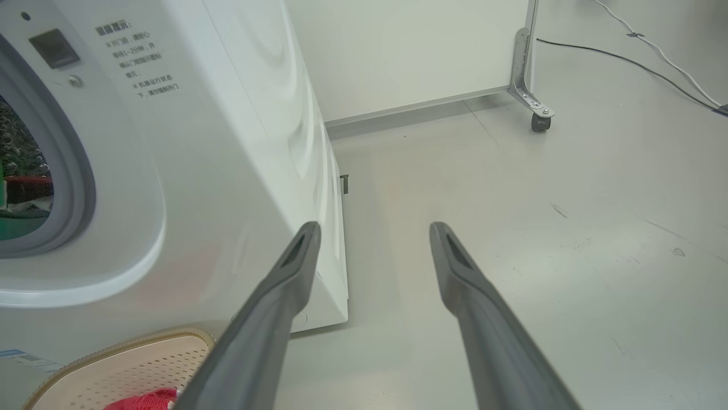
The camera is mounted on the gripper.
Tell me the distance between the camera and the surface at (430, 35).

69.6 cm

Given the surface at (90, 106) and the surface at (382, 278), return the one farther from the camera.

the surface at (382, 278)

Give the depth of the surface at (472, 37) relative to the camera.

70.7 cm

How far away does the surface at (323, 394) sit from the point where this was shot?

41.3 cm

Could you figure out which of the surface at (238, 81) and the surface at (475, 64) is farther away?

the surface at (475, 64)

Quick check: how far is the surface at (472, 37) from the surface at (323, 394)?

86.2 cm

